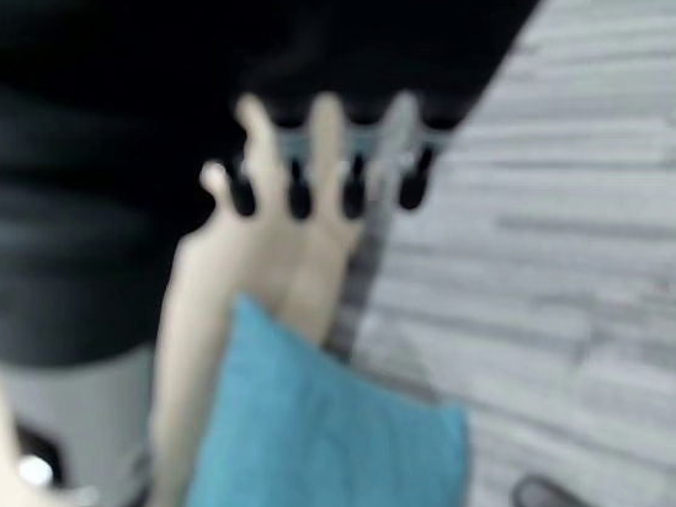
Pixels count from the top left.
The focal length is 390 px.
depth check: the spot at (99, 343) beyond the spot at (301, 207)?
=> No.
Ranking the spot at (507, 15) and the spot at (571, 474) by distance from the camera, which comes out farther?
=> spot at (571, 474)
How far is the spot at (372, 139) from me, looking through this camera? In inches, please. Just the number.
=> 5.4
How far is the spot at (571, 12) from me, looking through this camera? In inches, please. Just the number.
=> 30.2
How far away does the spot at (234, 235) sit from the point where this was shot? In inches, please. Just the number.
=> 20.0
